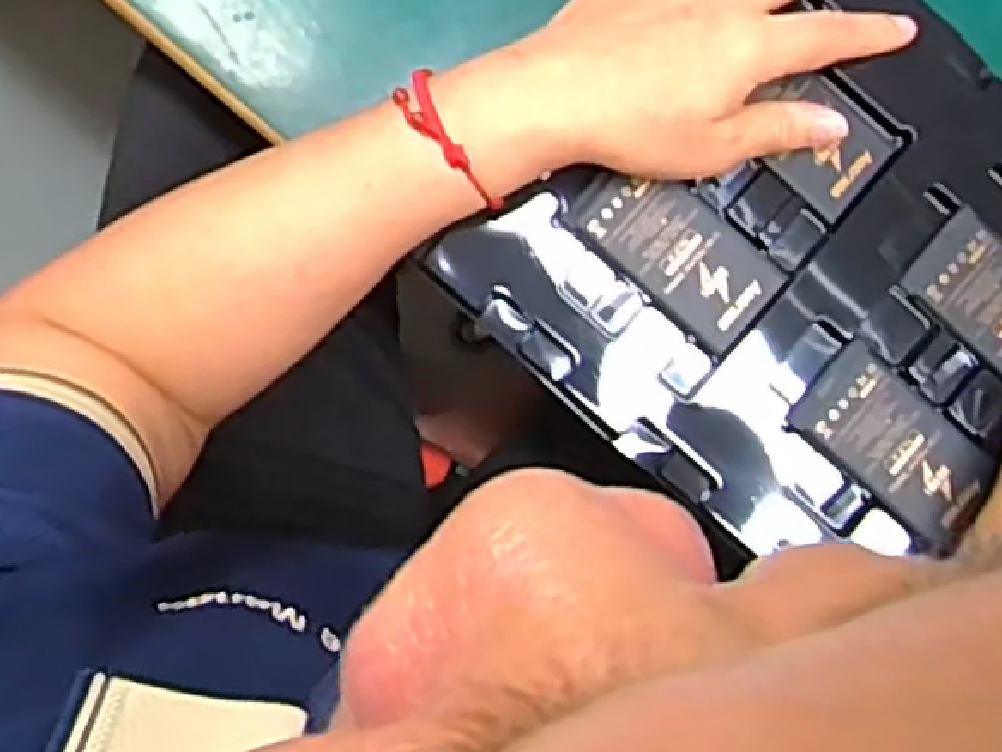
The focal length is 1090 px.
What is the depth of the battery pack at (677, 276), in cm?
44.4
